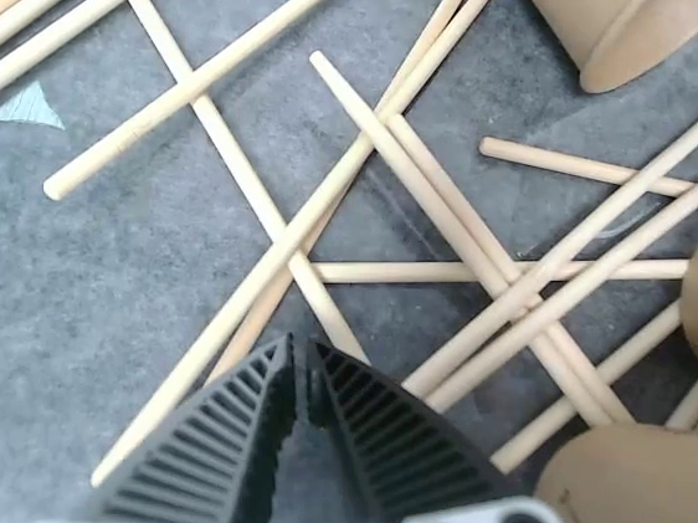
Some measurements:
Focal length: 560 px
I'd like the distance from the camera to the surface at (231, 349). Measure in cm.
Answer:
14.4
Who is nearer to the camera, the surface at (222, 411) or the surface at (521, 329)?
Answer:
surface at (222, 411)
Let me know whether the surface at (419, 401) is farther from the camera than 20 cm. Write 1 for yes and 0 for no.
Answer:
0
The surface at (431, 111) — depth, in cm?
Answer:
17.5
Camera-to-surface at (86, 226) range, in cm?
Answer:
14.9
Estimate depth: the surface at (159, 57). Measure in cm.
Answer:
16.6
